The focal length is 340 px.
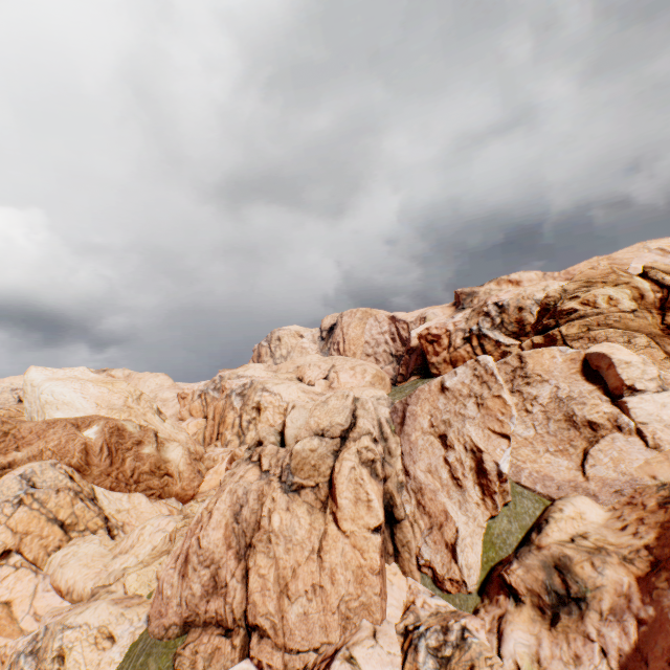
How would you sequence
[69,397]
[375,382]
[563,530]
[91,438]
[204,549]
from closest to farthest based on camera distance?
[563,530]
[204,549]
[91,438]
[69,397]
[375,382]

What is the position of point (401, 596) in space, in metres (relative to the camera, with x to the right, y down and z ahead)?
(2.37, 9.33, 11.96)

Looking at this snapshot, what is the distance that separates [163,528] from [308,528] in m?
18.4

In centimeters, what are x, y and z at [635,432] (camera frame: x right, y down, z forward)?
(1105, 359, 1230)

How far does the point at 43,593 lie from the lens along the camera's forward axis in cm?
2277

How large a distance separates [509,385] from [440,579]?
349 inches

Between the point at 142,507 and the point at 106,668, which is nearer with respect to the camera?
the point at 106,668

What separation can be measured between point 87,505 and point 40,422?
11700mm

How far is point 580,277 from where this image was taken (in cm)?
1825

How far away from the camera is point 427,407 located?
15.7 metres

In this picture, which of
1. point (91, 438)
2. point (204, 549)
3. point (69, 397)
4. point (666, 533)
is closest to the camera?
point (666, 533)

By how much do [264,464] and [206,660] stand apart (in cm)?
716

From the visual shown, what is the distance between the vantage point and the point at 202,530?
14.4m

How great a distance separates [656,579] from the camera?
793 cm

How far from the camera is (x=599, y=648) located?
25.5 feet

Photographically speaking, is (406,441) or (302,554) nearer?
(302,554)

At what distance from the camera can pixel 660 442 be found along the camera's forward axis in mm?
11711

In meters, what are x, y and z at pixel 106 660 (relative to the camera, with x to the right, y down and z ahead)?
(-10.20, 14.50, 14.95)

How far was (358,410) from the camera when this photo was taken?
54.3 feet

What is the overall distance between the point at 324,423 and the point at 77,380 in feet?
152

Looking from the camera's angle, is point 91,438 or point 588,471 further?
point 91,438

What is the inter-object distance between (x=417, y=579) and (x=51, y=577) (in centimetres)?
2688

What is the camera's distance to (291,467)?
611 inches
